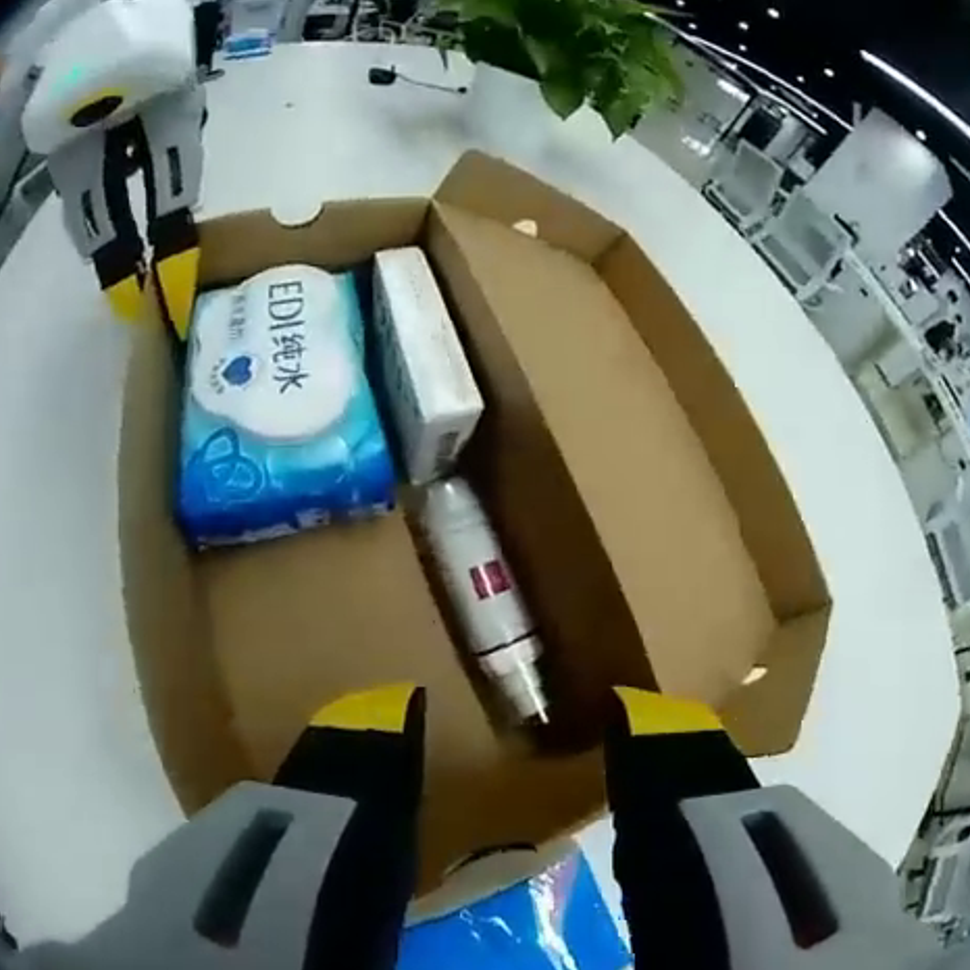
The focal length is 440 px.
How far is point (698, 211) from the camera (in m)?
0.670
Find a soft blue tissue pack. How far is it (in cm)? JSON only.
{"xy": [286, 454], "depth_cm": 16.0}
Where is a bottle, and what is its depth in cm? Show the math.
Location: (465, 548)
Opposite edges: (459, 615), (516, 591)
Size in pixels = √((516 − 459)² + (615 − 591)²) = 62 px
Physical size ≈ 2.8 cm
Distance from the camera = focal length × physical size ÷ size in pixels = 440 × 2.8 ÷ 62 = 19.9 cm
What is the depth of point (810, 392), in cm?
48.5
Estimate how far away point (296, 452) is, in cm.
16.2
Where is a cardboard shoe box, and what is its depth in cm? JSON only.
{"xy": [619, 465], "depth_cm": 18.0}
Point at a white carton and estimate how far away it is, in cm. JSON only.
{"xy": [434, 394], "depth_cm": 18.1}
